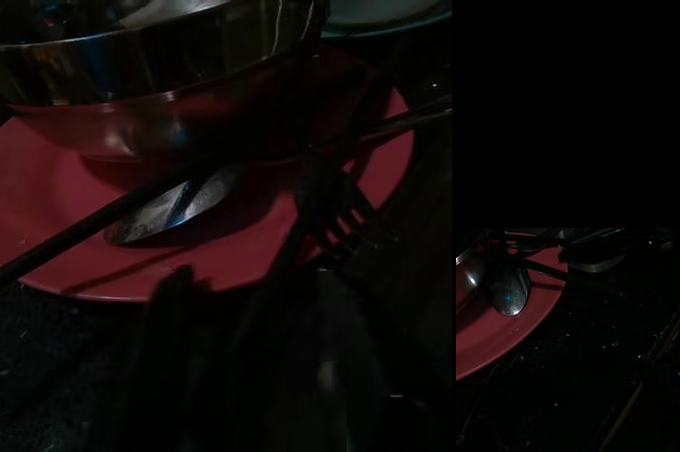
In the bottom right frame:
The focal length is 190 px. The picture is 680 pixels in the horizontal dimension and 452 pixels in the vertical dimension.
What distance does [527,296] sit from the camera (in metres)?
0.162

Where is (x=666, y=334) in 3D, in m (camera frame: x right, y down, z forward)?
(0.070, -0.004, 0.134)

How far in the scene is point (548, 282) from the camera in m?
0.164

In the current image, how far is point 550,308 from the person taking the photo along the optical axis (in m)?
0.139

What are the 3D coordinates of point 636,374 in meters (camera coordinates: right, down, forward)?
(0.041, 0.021, 0.114)

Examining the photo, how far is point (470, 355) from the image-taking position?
0.125m

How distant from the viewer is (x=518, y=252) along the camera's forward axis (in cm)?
20.3

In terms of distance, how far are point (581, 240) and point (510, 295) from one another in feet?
0.296

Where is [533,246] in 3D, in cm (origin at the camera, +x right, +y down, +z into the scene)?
(-3.8, -10.0, 20.0)

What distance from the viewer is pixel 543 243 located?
196mm

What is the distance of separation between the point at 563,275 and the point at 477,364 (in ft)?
0.304

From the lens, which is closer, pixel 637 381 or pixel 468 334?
pixel 637 381

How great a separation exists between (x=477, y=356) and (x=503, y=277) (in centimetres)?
7.9

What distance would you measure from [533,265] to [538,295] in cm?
2.4

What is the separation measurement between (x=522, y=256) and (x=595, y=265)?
0.078 meters

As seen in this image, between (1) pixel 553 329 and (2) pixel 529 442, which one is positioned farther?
(1) pixel 553 329

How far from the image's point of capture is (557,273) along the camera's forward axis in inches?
5.99

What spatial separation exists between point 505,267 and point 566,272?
0.055 metres

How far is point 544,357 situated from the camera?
0.422ft

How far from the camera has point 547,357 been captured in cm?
12.8

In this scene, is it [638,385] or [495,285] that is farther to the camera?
[495,285]
